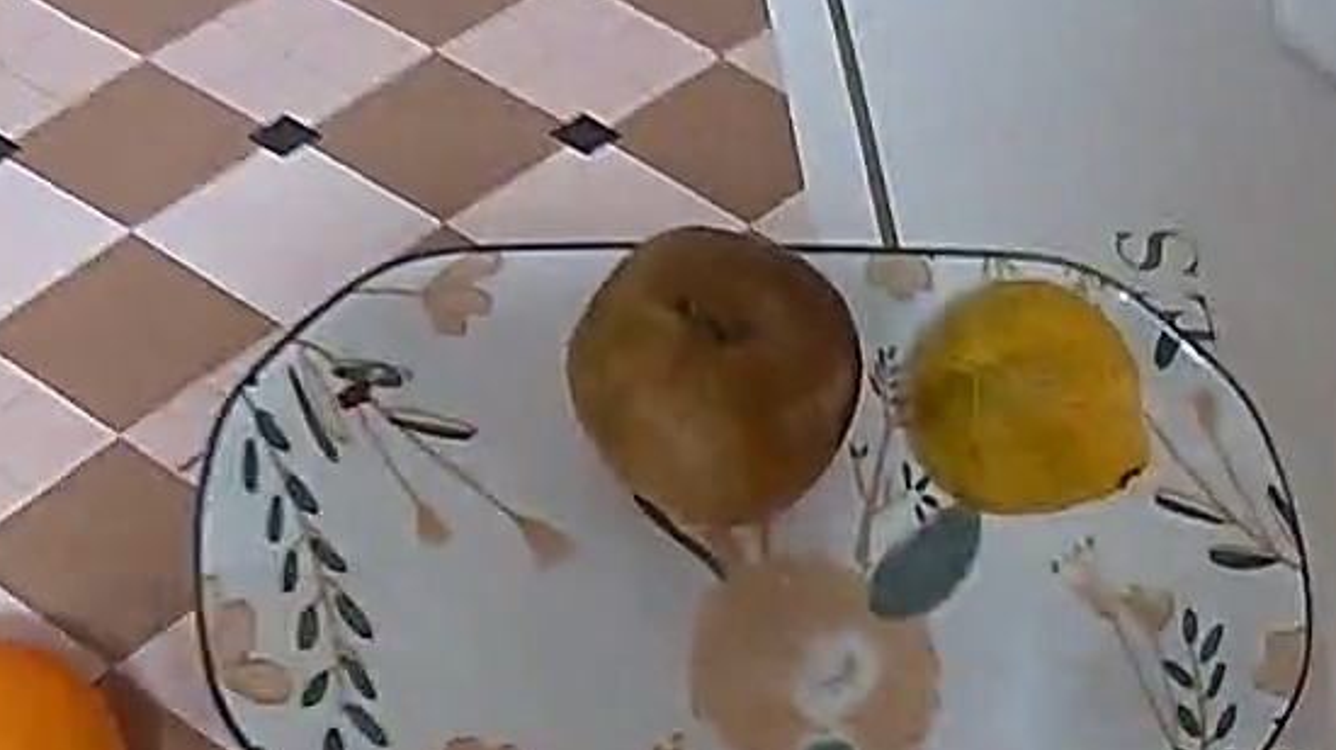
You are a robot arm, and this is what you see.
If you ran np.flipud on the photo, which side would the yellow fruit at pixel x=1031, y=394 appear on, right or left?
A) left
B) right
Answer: B
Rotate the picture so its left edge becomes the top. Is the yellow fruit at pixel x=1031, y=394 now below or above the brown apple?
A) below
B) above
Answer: A
